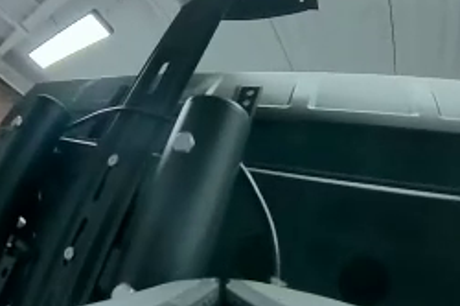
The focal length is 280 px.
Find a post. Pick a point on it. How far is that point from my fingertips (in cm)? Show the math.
Where the fingertips would meet: pixel (207, 278), depth ≈ 10.7 cm
Post: pixel (184, 168), depth ≈ 15.9 cm
Ahead = object depth − fingertip depth = 15.9 − 10.7 = 5.2 cm
Right of the fingertips ≈ -1.6 cm
Down from the fingertips ≈ -4.1 cm
Straight-line distance = √(ahead² + right² + down²) = √(5.2² + (-1.6)² + (-4.1)²) = 6.8 cm
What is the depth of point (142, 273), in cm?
13.5
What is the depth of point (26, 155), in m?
0.251
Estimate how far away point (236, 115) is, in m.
0.180
